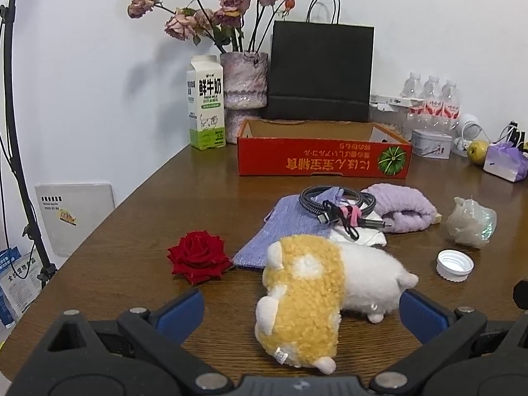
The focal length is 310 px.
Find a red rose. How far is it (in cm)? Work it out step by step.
Location: (199, 257)
Edges: (190, 232), (206, 282)
Size in pixels = sqrt((206 - 190)^2 + (282 - 232)^2) = 52 px
True size: about 4.9 cm
Depth = focal length * true size / size in pixels = 310 * 4.9 / 52 = 29.2 cm
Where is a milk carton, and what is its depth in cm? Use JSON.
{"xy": [206, 103], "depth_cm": 67.3}
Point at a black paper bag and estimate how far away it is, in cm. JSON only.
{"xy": [320, 70], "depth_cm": 69.7}
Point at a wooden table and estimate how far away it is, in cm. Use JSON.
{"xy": [139, 222], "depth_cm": 37.6}
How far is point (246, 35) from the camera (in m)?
0.739
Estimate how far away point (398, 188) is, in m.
0.390
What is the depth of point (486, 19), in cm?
70.7
